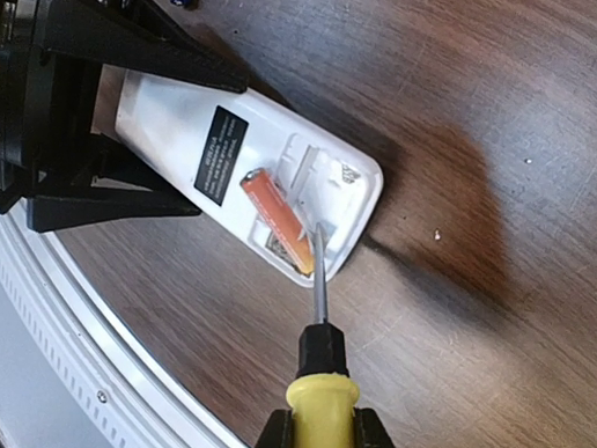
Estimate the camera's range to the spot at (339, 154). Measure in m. 0.127 m
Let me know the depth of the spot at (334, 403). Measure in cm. 8.6 cm
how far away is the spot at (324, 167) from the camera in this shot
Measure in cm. 13.0 cm
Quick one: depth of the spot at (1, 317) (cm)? 34.3 cm
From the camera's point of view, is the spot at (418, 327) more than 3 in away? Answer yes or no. yes
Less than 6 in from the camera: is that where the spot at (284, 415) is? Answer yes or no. yes
